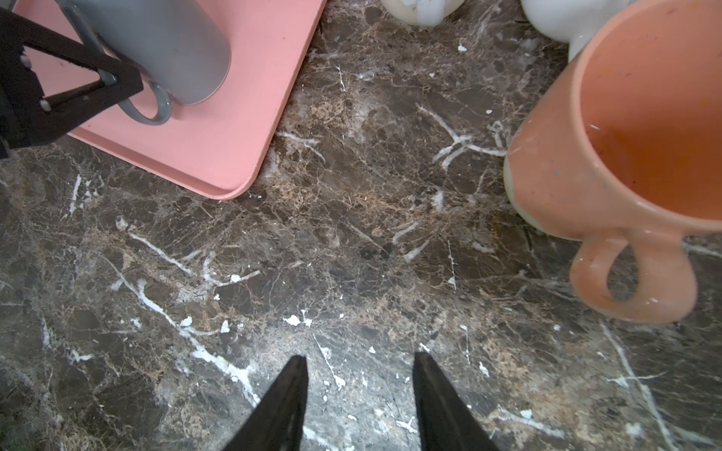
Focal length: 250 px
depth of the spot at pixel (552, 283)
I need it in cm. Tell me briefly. Roughly 18 cm from the viewpoint.
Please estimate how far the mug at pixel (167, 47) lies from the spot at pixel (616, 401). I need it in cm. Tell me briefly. My estimate is 40 cm.
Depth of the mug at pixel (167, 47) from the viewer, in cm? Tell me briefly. The mug at pixel (167, 47) sits about 20 cm away.
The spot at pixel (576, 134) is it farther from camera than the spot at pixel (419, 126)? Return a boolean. False
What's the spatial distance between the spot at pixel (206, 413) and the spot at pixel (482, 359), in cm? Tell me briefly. I'd say 23 cm.
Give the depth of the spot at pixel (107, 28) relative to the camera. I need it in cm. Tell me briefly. Maybe 17 cm.
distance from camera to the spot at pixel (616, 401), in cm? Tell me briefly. It's 16 cm away.
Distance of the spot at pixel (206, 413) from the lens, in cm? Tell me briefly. 21 cm from the camera.
